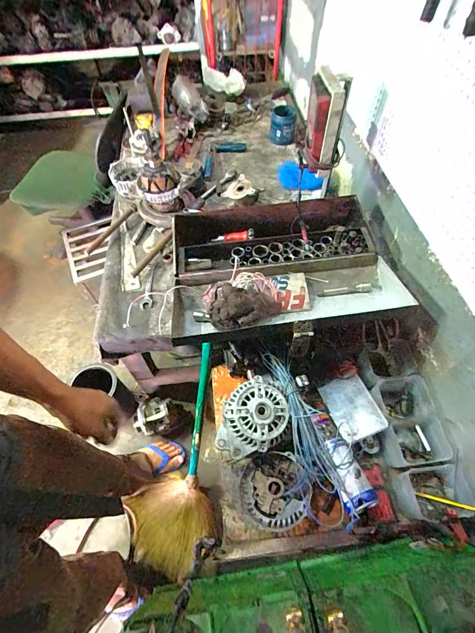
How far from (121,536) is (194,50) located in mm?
2446

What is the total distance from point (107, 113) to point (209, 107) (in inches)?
57.18

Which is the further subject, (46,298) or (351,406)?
(46,298)

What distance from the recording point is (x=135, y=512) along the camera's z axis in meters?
1.101

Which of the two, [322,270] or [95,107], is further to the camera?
[95,107]

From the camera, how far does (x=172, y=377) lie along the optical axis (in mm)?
1192

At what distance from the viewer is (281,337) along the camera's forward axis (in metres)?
0.654

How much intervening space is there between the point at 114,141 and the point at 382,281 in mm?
2368

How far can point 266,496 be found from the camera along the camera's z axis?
0.658 m

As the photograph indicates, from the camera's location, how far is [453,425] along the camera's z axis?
0.645 metres

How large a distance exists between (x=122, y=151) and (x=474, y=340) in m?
1.275

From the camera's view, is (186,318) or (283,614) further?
(186,318)

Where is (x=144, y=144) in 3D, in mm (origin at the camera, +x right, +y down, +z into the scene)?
(-316, -581, 1093)

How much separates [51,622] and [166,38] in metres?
2.582

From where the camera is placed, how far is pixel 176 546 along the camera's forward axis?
1.037 meters

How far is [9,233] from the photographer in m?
1.786

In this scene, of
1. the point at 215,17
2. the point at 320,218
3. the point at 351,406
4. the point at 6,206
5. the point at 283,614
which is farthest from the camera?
the point at 6,206

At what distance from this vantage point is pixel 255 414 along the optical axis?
644 mm

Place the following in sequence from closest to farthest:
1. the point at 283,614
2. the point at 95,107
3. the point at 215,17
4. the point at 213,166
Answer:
the point at 283,614, the point at 213,166, the point at 215,17, the point at 95,107

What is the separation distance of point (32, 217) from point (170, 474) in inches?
60.13

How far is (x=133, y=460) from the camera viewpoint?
1132 mm

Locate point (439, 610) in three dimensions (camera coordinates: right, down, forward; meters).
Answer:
(0.302, 0.440, 0.484)

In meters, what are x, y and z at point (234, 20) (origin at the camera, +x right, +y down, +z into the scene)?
(-0.012, -1.305, 1.424)
